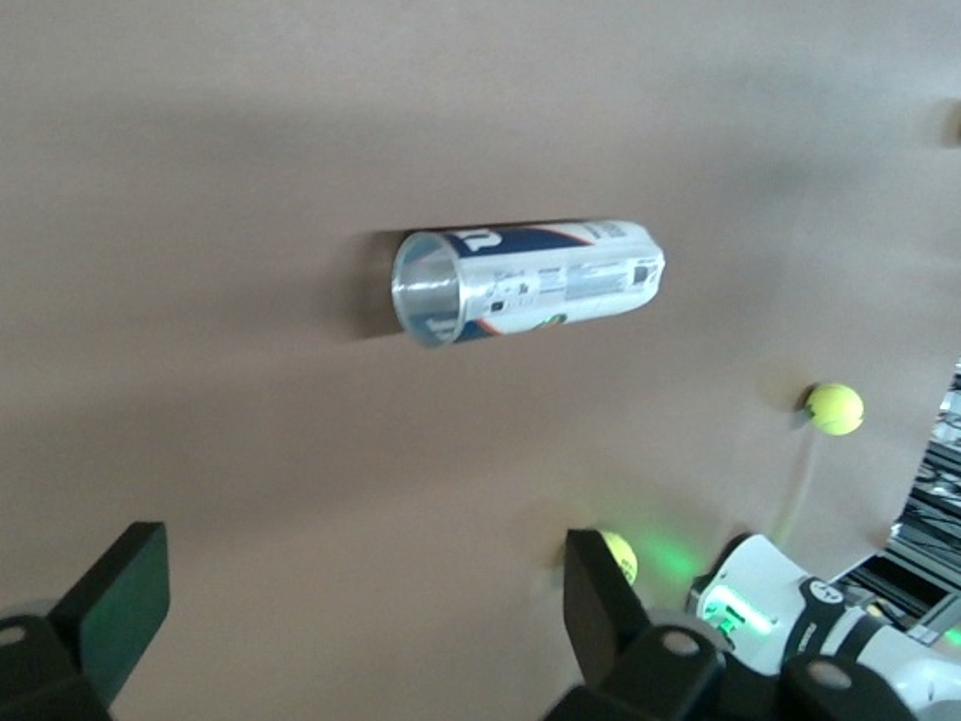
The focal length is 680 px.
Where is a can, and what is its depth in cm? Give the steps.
Pixel: (526, 281)
Edge pixels: (523, 226), (531, 330)
Apparent size = sqrt((531 - 523)**2 + (330 - 226)**2) = 104 px
Actual size ~ 7.1 cm
Distance = focal length * actual size / apparent size = 680 * 7.1 / 104 = 46.4 cm
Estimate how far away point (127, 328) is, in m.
0.369
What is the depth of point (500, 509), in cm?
61.3
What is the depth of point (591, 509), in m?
0.703
